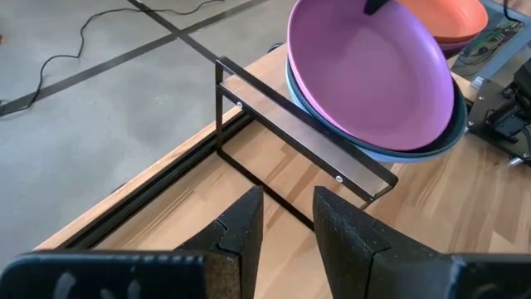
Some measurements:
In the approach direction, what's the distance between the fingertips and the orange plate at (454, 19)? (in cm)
30.6

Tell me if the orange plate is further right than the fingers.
yes

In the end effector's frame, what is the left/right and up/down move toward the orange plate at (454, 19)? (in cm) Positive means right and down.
24.3, -10.1

